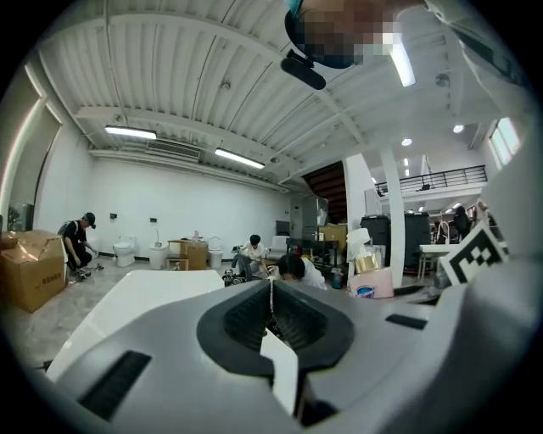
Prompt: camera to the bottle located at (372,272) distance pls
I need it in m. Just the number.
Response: 0.149

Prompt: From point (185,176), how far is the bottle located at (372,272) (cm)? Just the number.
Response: 414.7

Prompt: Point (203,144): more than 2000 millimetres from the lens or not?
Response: yes

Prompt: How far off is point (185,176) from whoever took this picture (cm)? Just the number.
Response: 315.4

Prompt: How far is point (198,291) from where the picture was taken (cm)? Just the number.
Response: 82.6

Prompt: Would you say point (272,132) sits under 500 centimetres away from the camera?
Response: yes

